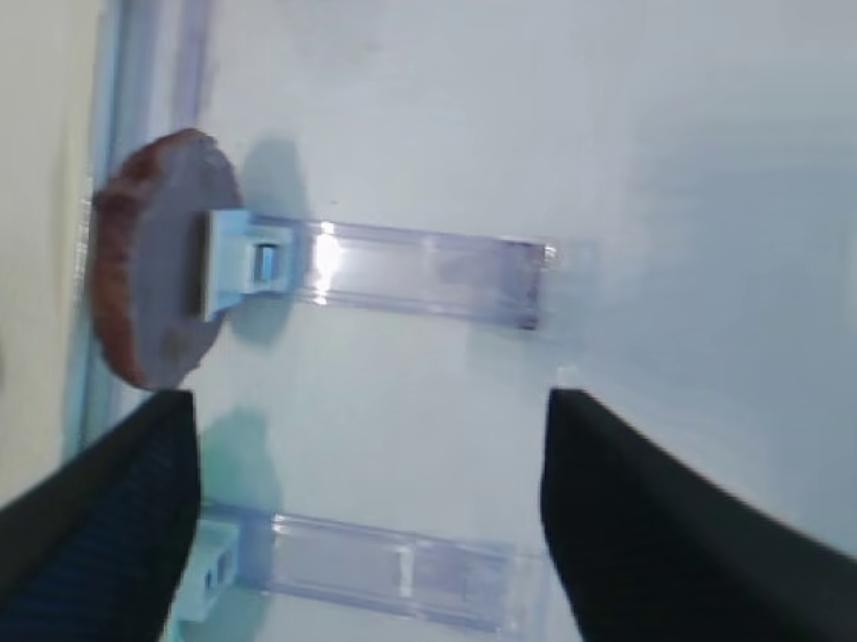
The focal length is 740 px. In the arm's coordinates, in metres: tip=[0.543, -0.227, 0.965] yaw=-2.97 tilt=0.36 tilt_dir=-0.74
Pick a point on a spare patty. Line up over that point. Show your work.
Spare patty: at (153, 256)
Spot straight below the gripper: (467, 307)
Gap right in the picture ≈ -0.090 m
Gap up in the picture ≈ 0.024 m
Picture right, in the arm's axes = (cos(yaw), sin(yaw)) = (cos(-2.97), sin(-2.97)) = (-0.985, -0.171)
Picture up, in the arm's axes = (-sin(yaw), cos(yaw)) = (0.171, -0.985)
Move = gap right × picture right + gap up × picture up = -0.090 × (-0.985, -0.171) + 0.024 × (0.171, -0.985) = (0.093, -0.008) m
Goal = tip + move = (0.543, -0.227) + (0.093, -0.008) = (0.636, -0.235) m
Distance to move = √(0.093² + (-0.008)²) = 0.093 m
Already lined up (within 0.02 m)? 0.093 ≥ 0.02, so no
